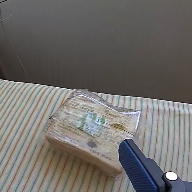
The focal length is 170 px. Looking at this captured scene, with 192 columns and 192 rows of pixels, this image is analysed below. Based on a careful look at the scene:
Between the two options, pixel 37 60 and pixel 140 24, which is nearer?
pixel 140 24

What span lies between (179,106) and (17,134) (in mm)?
260

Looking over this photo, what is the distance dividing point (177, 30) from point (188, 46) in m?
0.075

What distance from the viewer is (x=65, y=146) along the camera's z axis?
0.192m

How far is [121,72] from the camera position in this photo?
0.634 meters

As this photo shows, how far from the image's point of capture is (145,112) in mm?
260

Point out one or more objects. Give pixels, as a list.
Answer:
- clear-wrapped cracker pack [93, 127]

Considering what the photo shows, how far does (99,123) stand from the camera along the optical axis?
0.200m

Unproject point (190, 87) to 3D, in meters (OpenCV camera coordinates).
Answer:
(0.403, -0.029, 0.642)

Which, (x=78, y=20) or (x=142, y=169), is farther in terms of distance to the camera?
(x=78, y=20)

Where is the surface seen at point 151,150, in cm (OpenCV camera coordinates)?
(7.8, 7.3, 21.9)

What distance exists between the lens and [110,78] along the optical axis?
0.665 m

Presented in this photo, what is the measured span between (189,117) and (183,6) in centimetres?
37.1

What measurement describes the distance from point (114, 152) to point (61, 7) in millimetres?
476

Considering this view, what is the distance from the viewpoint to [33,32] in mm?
558

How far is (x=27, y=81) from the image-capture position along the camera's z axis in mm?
741

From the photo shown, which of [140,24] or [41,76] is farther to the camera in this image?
[41,76]

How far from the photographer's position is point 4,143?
21.7cm
